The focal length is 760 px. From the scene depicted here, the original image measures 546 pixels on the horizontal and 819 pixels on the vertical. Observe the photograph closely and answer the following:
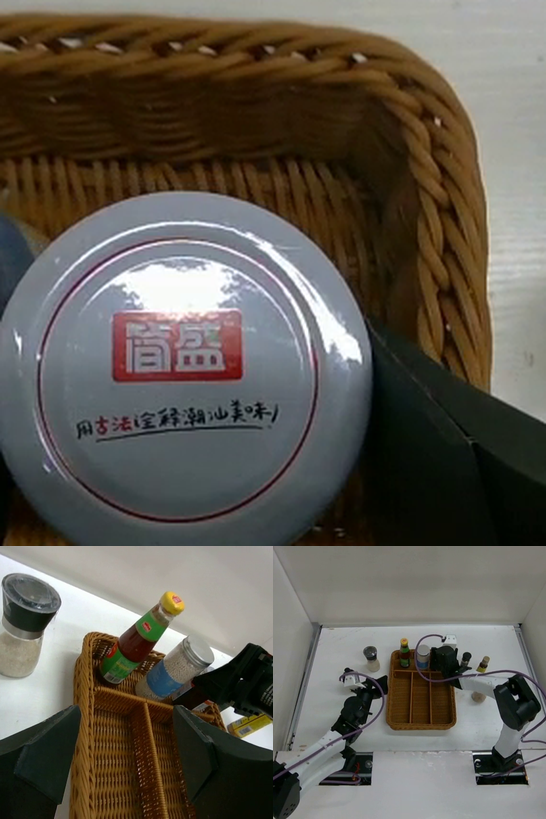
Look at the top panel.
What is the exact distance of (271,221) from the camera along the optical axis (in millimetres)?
123

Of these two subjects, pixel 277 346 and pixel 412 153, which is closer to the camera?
pixel 277 346

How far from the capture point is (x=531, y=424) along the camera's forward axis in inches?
3.69

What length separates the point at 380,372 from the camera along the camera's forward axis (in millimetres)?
121

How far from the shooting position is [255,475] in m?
0.113

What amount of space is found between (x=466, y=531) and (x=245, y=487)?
39mm

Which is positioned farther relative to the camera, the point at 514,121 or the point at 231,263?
the point at 514,121

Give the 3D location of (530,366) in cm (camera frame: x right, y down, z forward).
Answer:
(7.7, 2.8, 23.5)

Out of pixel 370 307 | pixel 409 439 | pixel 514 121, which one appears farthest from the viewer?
pixel 514 121

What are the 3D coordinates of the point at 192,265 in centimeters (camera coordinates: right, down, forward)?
(-1.3, -0.1, 11.8)

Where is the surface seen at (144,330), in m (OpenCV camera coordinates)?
(-0.020, 0.009, 0.115)

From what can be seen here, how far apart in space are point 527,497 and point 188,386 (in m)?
0.058

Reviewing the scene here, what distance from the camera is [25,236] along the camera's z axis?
0.197 m

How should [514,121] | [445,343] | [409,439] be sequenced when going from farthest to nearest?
[514,121] > [445,343] > [409,439]

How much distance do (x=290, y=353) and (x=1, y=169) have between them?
15.9 cm

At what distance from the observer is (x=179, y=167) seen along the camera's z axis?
237mm

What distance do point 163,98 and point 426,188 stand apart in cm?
7.5

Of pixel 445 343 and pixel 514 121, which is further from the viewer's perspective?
pixel 514 121

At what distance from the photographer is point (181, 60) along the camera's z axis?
189mm

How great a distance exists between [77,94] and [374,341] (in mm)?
120

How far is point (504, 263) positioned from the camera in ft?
0.787

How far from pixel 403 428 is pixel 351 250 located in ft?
0.414

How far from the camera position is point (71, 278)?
0.117m
